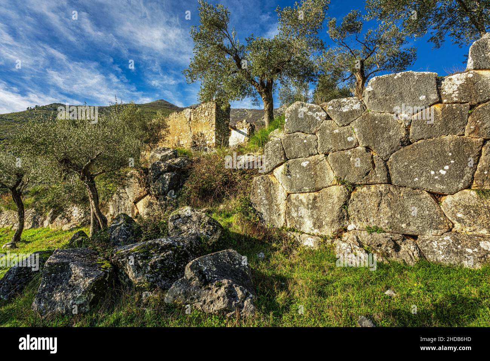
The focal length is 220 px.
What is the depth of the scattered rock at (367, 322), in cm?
378.9
